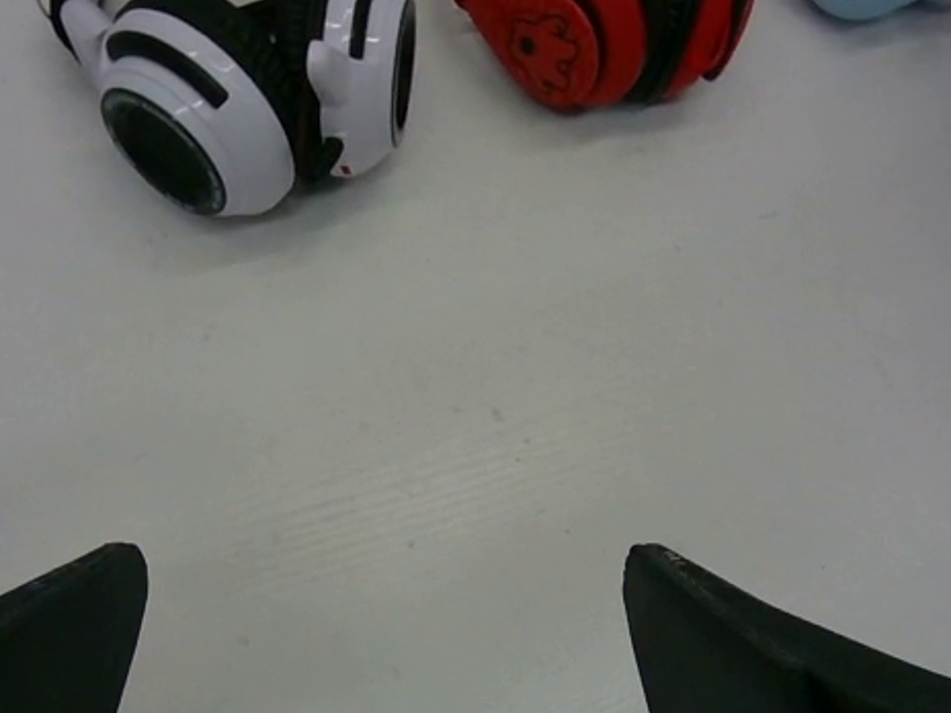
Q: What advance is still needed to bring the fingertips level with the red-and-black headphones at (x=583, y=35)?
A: The red-and-black headphones at (x=583, y=35): 0.319m.
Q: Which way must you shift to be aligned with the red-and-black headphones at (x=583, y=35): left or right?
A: The red-and-black headphones at (x=583, y=35)? right.
